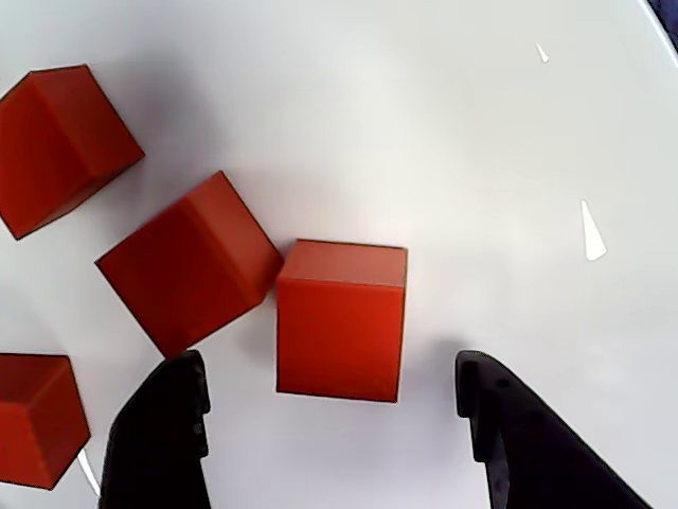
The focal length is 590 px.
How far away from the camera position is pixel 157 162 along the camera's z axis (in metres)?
0.106

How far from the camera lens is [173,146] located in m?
0.105

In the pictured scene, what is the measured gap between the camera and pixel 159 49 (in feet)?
0.326

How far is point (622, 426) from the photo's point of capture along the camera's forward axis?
0.119 metres

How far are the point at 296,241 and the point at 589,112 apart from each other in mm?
60

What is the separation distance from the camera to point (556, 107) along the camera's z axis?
10.1 cm

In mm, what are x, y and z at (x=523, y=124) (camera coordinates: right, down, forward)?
(26, -23, 102)

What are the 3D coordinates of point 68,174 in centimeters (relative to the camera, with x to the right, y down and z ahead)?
(-5.1, -1.2, 8.1)

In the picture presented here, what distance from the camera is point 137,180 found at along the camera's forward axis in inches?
4.20

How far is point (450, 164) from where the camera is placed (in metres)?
0.105

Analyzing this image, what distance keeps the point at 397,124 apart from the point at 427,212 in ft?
0.056

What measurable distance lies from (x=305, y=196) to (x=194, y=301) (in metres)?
0.030

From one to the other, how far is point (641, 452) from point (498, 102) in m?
0.090

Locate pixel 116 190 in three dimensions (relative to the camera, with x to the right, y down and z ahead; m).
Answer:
(-0.054, -0.012, 0.107)

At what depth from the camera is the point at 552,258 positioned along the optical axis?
0.358 feet

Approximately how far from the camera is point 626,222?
106mm

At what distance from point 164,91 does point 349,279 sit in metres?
0.052

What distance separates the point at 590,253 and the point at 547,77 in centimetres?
3.5

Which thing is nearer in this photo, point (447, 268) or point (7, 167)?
point (7, 167)
